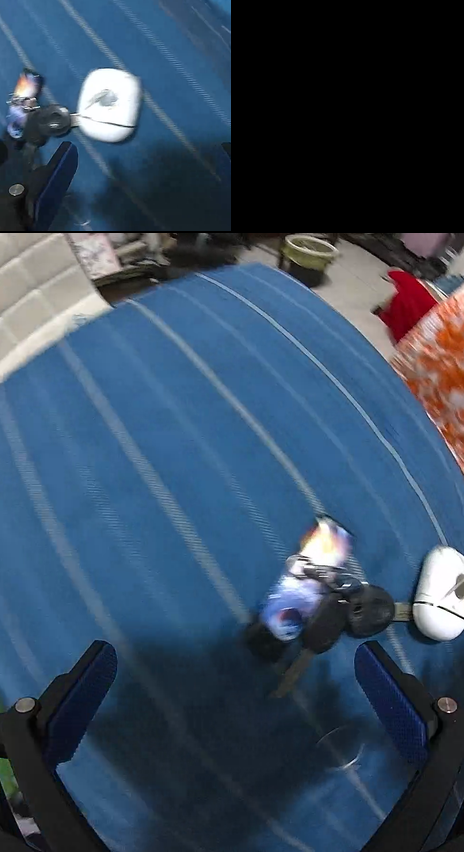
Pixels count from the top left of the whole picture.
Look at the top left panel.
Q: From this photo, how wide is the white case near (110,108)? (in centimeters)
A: Close to 4.9 centimeters.
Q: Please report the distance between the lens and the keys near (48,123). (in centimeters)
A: Close to 18.2 centimeters.
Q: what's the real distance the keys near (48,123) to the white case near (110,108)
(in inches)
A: About 2.7 inches.
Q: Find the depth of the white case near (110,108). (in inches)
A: The depth is 6.3 inches.
